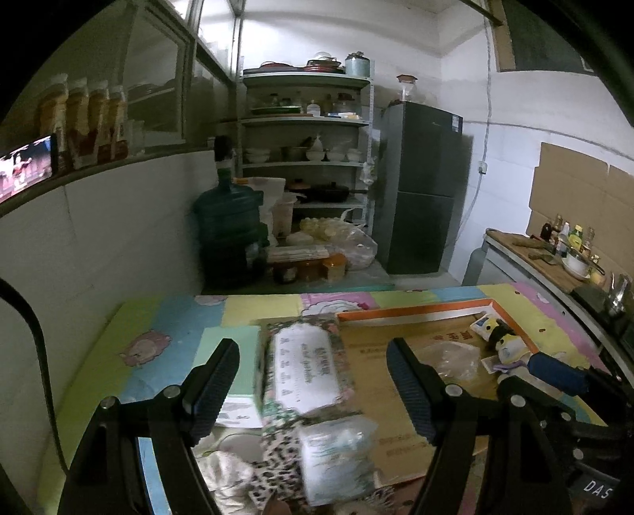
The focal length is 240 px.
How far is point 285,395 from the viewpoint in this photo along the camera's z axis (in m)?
0.188

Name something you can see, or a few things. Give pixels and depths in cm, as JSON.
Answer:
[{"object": "floral tissue pack", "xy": [302, 369], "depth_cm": 21.2}, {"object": "orange-rimmed cardboard tray", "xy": [411, 316], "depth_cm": 34.3}]

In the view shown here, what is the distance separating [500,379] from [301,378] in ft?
0.848

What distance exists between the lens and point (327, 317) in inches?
14.48

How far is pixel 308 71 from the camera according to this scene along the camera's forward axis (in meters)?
1.340

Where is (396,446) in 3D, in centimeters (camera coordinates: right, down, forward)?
(8.0, 16.7, 18.7)

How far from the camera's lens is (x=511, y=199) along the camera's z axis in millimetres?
1266

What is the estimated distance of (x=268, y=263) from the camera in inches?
37.98

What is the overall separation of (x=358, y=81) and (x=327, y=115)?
40.9 cm

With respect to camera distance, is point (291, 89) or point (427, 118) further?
point (291, 89)

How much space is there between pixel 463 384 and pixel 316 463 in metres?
0.218

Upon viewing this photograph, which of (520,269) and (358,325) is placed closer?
(358,325)

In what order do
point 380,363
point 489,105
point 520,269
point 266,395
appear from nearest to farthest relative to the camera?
point 266,395
point 380,363
point 520,269
point 489,105

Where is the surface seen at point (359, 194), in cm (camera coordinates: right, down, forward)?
(37.2, -67.3, 190.5)

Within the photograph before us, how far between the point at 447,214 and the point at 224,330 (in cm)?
214.0

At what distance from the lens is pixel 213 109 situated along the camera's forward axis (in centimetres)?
123.3

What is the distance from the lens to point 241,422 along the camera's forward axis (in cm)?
19.8

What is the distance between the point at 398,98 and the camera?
1693 mm
